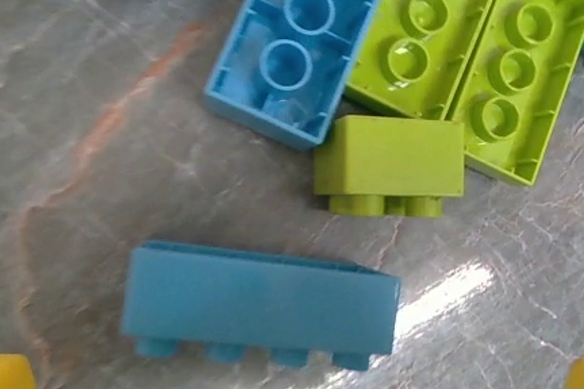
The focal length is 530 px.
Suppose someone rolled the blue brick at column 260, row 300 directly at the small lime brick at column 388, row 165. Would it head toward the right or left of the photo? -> right
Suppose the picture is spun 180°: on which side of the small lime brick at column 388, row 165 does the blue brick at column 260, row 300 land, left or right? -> right
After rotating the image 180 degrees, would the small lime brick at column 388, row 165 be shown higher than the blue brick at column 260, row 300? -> no
